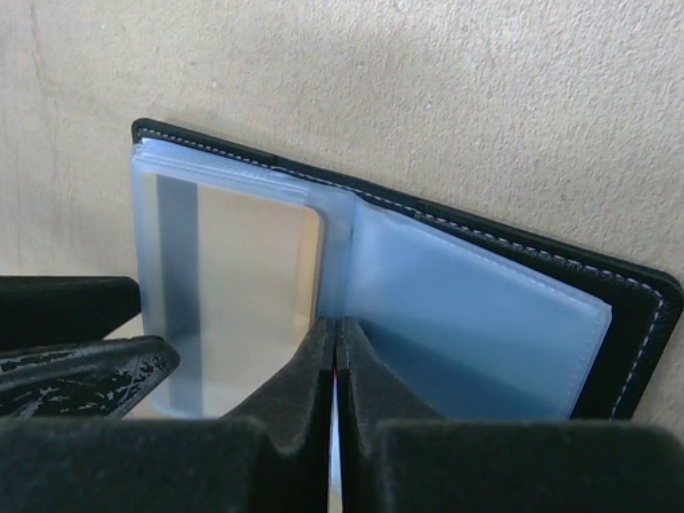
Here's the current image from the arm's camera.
Operator: Okay, the surface at (421, 155) versus the surface at (68, 55): which one's closer to the camera?
Robot: the surface at (421, 155)
Operator: Tell me how far into the scene the surface at (138, 140) sits, measured from the camera.
Robot: 172 mm
Operator: Please report the distance between the lens and the surface at (595, 238).
Robot: 107 mm
Operator: How far back from the lens is the surface at (548, 116)?
Robot: 106 mm
Operator: Compute the depth of the surface at (492, 338) in camera coordinates.
Robot: 118 mm
Operator: Where along the depth axis is the surface at (498, 384), counting from the camera?
Robot: 120 mm
